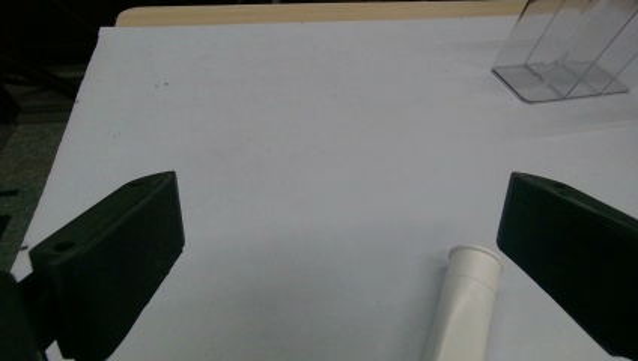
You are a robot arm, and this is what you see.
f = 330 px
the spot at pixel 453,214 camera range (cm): 21
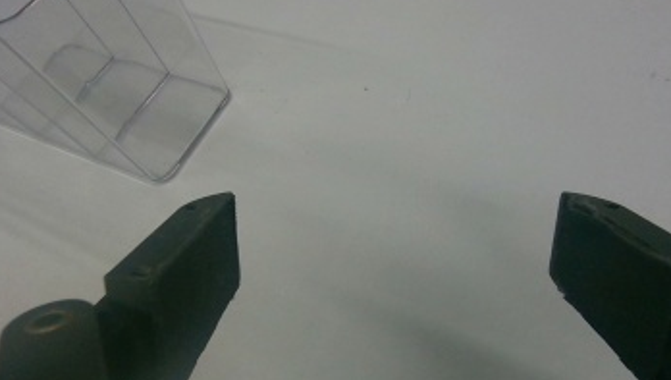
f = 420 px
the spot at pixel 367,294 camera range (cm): 15
